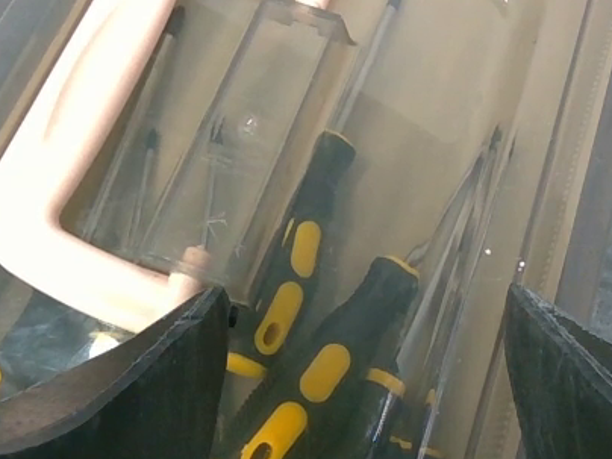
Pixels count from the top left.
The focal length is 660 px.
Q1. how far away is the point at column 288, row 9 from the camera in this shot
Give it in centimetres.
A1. 18.7 cm

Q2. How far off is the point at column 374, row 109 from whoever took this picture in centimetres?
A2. 18.5 cm

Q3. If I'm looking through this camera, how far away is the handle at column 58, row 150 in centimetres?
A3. 17.0 cm

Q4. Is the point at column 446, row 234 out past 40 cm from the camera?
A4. no

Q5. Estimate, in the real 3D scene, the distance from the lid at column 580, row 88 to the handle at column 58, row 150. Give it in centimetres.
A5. 14.2 cm

